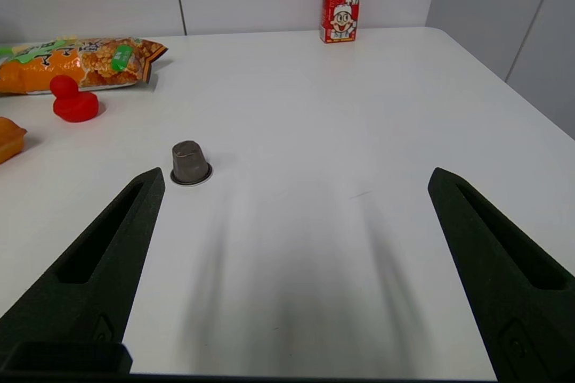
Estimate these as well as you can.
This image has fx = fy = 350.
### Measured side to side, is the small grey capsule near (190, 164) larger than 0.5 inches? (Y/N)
Y

